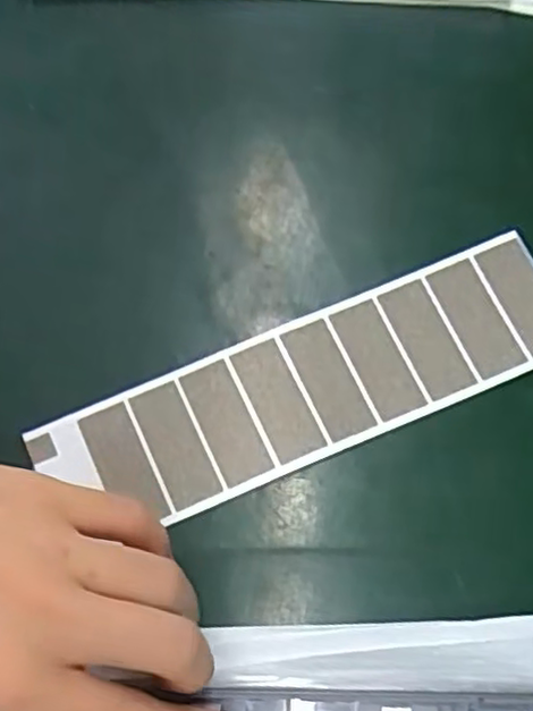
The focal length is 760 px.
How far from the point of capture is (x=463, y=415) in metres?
0.303

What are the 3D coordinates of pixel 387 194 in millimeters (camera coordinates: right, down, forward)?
(50, -66, 343)

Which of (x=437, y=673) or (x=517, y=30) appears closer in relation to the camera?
(x=437, y=673)

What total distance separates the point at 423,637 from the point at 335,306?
0.441 feet

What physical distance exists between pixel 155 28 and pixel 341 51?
0.281 ft

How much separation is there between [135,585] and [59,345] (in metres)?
0.121

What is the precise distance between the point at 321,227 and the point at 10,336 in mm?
137

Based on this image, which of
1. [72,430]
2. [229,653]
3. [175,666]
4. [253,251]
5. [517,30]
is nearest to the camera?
[175,666]

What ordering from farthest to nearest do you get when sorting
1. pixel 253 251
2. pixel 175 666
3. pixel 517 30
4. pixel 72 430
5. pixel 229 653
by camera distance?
1. pixel 517 30
2. pixel 253 251
3. pixel 72 430
4. pixel 229 653
5. pixel 175 666

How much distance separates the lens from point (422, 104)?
1.184 feet

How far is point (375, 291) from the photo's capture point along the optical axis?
322mm

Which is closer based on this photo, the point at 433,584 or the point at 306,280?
the point at 433,584

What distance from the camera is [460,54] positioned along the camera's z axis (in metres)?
0.375

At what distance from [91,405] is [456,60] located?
0.226 metres

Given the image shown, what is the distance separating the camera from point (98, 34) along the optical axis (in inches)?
14.67

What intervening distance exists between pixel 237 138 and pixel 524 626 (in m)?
0.232

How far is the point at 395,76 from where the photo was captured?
0.367 m

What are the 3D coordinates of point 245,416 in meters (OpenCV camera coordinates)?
(-0.009, 0.025, 0.298)

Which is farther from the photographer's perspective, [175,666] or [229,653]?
[229,653]

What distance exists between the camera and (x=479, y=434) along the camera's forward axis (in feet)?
0.985

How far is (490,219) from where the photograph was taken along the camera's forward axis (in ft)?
1.116

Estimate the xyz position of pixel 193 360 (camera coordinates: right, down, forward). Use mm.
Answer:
(-30, 3, 306)

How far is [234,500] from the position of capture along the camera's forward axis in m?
0.285
